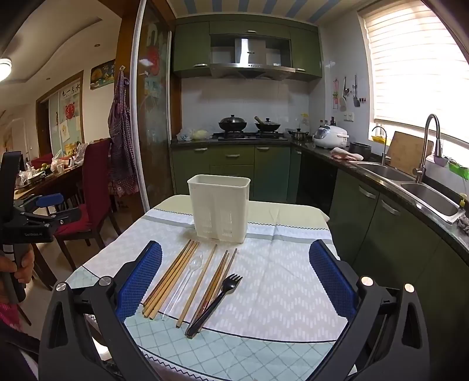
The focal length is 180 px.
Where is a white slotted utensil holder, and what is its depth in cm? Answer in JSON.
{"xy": [218, 207], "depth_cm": 41.7}
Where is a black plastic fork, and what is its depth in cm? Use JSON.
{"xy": [217, 298], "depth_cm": 28.8}
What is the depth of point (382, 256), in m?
0.579
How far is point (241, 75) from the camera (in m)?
1.857
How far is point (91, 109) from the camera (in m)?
1.971
